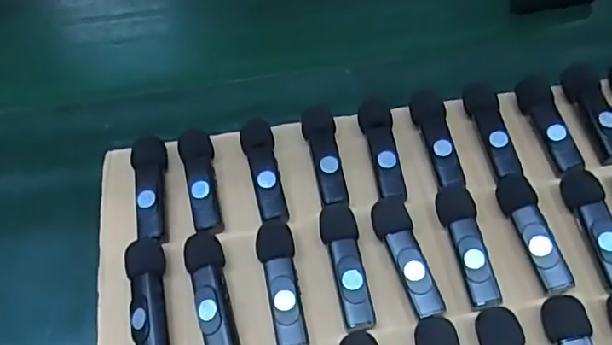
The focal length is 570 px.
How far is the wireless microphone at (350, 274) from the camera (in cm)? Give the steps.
Edge pixels: (332, 204), (357, 329)
Actual size across the view ≈ 6.4 cm
Apparent size = √((357 − 332)² + (329 − 204)²) = 127 px
Distance = focal length × actual size ÷ apparent size = 570 × 6.4 ÷ 127 = 28.7 cm
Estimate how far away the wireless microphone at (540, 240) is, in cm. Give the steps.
Edge pixels: (505, 176), (563, 291)
Actual size across the view ≈ 6.6 cm
Apparent size = √((563 − 505)² + (291 − 176)²) = 129 px
Distance = focal length × actual size ÷ apparent size = 570 × 6.6 ÷ 129 = 29.2 cm
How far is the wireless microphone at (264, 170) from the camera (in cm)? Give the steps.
Edge pixels: (253, 118), (272, 220)
Actual size across the view ≈ 5.8 cm
Apparent size = √((272 − 253)² + (220 − 118)²) = 104 px
Distance = focal length × actual size ÷ apparent size = 570 × 5.8 ÷ 104 = 31.8 cm
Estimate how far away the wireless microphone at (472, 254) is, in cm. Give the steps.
Edge pixels: (449, 184), (485, 307)
Actual size across the view ≈ 6.5 cm
Apparent size = √((485 − 449)² + (307 − 184)²) = 128 px
Distance = focal length × actual size ÷ apparent size = 570 × 6.5 ÷ 128 = 28.9 cm
